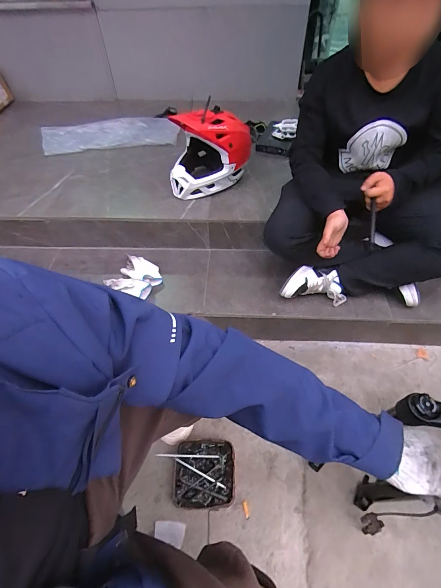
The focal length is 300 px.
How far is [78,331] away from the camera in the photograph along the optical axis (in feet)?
0.756

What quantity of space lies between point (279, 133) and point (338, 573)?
1.462 m

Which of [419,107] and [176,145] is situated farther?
[176,145]

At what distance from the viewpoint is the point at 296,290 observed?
36.21 inches

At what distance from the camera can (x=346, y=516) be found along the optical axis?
771 mm

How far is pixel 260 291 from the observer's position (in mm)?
1014

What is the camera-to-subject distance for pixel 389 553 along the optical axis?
72.4 centimetres

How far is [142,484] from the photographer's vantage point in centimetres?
81.3

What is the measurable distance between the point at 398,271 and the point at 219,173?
0.667 meters

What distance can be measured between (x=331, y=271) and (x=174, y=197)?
62.8cm

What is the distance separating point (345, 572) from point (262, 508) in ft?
0.720

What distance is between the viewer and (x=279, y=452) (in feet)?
2.734

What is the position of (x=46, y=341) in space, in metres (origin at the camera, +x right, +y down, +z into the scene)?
(-0.121, 0.033, 0.212)

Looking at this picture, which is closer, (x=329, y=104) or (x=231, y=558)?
(x=231, y=558)

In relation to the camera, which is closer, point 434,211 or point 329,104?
point 329,104

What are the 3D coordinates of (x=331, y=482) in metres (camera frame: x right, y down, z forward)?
(0.293, 0.498, 0.805)

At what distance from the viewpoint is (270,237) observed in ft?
2.848

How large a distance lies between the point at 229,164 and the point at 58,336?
999mm

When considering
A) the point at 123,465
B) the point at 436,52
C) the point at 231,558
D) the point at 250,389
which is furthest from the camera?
the point at 436,52

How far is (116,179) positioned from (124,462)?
1075 millimetres

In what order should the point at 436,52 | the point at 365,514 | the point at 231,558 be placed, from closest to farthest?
the point at 231,558
the point at 436,52
the point at 365,514

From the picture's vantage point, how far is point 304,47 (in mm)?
1455

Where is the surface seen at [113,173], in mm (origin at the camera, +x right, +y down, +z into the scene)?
(-443, -497, 1257)
